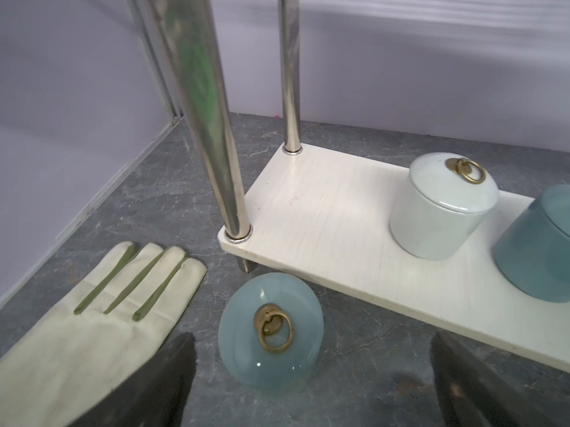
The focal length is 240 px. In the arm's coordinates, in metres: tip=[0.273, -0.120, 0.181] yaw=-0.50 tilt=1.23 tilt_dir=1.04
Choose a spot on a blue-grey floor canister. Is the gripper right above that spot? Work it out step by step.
Blue-grey floor canister: at (270, 331)
Where the gripper would land: (295, 407)
Gap right in the image ~ -0.022 m
Gap up in the image ~ 0.031 m
Image right, in the arm's axes = (cos(yaw), sin(yaw)) = (cos(-0.50), sin(-0.50)) = (0.878, -0.479)
Image up, in the arm's axes = (-sin(yaw), cos(yaw)) = (0.479, 0.878)
Move = gap right * image right + gap up * image up = -0.022 * (0.878, -0.479) + 0.031 * (0.479, 0.878) = (-0.004, 0.038) m
New position = tip + move = (0.273, -0.120) + (-0.004, 0.038) = (0.269, -0.082) m
Distance to move = sqrt((-0.004)**2 + 0.038**2) = 0.038 m
Lined up (within 0.02 m)? 0.038 >= 0.02, so no
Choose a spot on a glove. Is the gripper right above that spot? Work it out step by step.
Glove: at (85, 332)
Where the gripper would land: (295, 407)
Gap right in the image ~ -0.215 m
Gap up in the image ~ 0.056 m
Image right, in the arm's axes = (cos(yaw), sin(yaw)) = (cos(-0.50), sin(-0.50)) = (0.878, -0.479)
Image up, in the arm's axes = (-sin(yaw), cos(yaw)) = (0.479, 0.878)
Move = gap right * image right + gap up * image up = -0.215 * (0.878, -0.479) + 0.056 * (0.479, 0.878) = (-0.162, 0.152) m
New position = tip + move = (0.273, -0.120) + (-0.162, 0.152) = (0.111, 0.032) m
Distance to move = sqrt((-0.162)**2 + 0.152**2) = 0.222 m
Lined up (within 0.02 m)? 0.222 >= 0.02, so no
